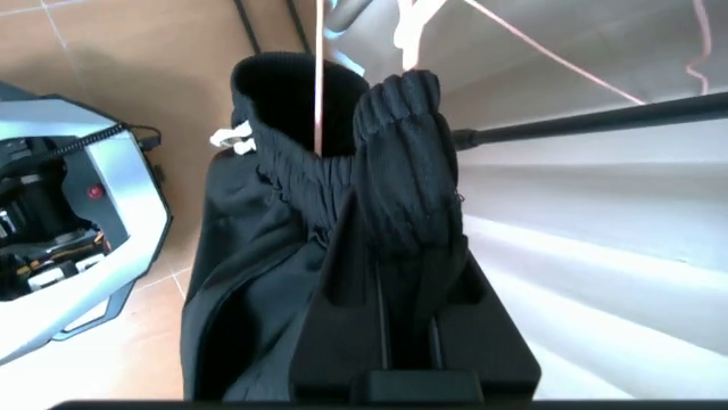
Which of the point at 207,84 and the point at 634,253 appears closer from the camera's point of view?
the point at 634,253

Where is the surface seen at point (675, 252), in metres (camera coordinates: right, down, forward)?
(0.446, 0.062, 0.511)

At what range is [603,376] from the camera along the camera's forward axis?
0.741m

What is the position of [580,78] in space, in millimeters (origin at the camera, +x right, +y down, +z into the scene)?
(343, -204, 565)

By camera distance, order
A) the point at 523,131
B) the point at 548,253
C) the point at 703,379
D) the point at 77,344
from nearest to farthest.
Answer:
the point at 523,131 < the point at 703,379 < the point at 548,253 < the point at 77,344

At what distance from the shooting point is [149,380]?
115.9cm

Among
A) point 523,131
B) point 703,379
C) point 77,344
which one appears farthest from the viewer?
point 77,344

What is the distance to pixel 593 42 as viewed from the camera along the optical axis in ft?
1.731

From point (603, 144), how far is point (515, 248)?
353 millimetres

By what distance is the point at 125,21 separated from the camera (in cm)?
104.0

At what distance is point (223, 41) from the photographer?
45.18 inches

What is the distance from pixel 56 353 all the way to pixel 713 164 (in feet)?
5.053

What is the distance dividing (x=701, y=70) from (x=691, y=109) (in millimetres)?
208

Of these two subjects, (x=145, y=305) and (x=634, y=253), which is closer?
(x=634, y=253)

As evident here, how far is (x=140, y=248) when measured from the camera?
90.4 centimetres

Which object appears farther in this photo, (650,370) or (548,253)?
(548,253)

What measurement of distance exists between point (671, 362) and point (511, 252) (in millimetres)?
367

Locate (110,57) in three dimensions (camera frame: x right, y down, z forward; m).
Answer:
(-0.719, -0.433, 1.034)

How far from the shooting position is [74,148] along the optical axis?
0.823m

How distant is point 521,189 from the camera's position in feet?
2.560

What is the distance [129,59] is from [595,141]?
120.3 centimetres

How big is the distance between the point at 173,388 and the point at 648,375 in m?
1.284

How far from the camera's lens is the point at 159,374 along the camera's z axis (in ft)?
3.835
